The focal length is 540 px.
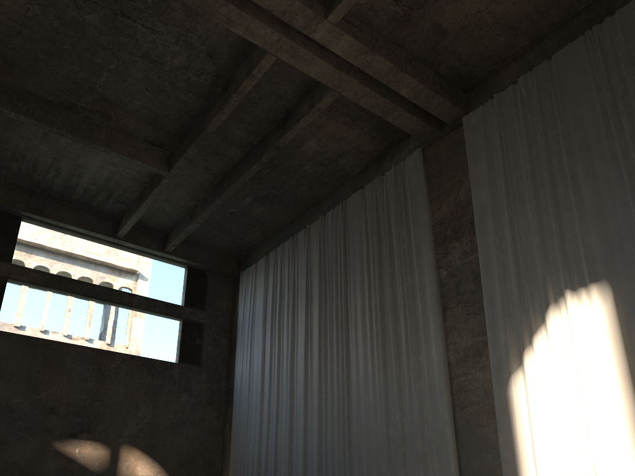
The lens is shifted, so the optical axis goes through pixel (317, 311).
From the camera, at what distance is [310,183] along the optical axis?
13925 mm

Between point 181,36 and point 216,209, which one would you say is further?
point 216,209

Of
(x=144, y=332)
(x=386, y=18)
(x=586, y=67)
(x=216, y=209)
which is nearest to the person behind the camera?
(x=586, y=67)

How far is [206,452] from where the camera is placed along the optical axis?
1547 centimetres

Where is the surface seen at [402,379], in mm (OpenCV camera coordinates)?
(1641, 1297, 10488)

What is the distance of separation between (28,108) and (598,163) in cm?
1060

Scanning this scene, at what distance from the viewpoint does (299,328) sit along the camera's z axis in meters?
13.7

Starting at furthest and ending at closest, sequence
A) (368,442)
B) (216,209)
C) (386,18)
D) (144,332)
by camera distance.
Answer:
(144,332) > (216,209) > (368,442) > (386,18)

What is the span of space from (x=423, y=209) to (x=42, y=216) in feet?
32.6

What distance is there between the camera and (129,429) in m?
14.4

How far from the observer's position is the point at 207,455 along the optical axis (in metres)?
15.5

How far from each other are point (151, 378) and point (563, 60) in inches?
481

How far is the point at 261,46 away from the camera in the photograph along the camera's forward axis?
9.32m

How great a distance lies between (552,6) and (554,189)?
3.27 m

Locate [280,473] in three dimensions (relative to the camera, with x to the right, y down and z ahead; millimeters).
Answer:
(-879, 3864, 12978)

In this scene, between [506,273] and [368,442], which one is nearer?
[506,273]

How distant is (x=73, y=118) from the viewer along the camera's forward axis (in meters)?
11.6

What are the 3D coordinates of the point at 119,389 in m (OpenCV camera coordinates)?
(-5.27, 2.07, 14.50)

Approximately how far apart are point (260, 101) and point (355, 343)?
17.8ft

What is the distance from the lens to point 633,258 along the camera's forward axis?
24.4 feet

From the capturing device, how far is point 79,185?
13986 millimetres

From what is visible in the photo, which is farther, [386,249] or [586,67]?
[386,249]

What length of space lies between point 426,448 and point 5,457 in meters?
9.56
